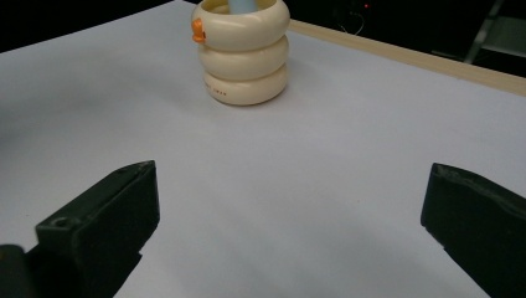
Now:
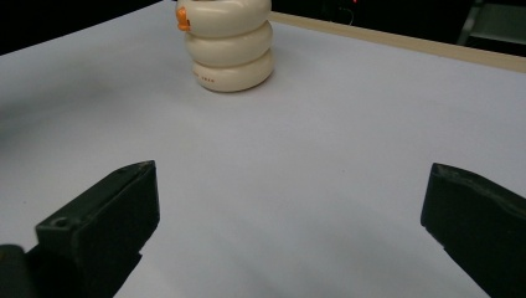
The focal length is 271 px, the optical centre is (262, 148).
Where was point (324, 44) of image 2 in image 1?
[338, 57]
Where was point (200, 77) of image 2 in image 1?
[212, 89]
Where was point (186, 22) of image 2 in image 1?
[202, 35]
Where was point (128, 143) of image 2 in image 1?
[136, 155]
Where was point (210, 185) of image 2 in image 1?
[220, 207]
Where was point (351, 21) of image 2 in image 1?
[361, 28]
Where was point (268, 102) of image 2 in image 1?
[281, 118]
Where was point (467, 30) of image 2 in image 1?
[478, 42]
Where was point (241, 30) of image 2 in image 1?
[257, 45]
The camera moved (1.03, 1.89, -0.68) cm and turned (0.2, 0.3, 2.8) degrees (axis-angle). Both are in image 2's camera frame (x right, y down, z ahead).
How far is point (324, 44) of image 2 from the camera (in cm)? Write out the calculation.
Same point in image 1: (338, 57)
Lens distortion: small
Without the rotation = (338, 57) rotated by (-0.2, -0.3, -2.8) degrees = (332, 55)
Shift in y = 55 − 44 = 11 px
Pixels from centre = 55 − 148 = -93 px
Depth = (focal length × move down − pixels from centre × move ahead) ÷ shift = (271 × 1.89 − (-93) × (-0.68)) ÷ 11 = (512.19 − 63.24) ÷ 11 = 448.95 ÷ 11 = 40.8 cm
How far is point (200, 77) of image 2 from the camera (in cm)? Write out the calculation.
Same point in image 1: (212, 89)
Lens distortion: small
Without the rotation = (212, 89) rotated by (-0.2, -0.3, -2.8) degrees = (208, 92)
Shift in y = 92 − 77 = 15 px
Pixels from centre = 92 − 148 = -56 px
Depth = (focal length × move down − pixels from centre × move ahead) ÷ shift = (271 × 1.89 − (-56) × (-0.68)) ÷ 15 = (512.19 − 38.08) ÷ 15 = 474.11 ÷ 15 = 31.6 cm
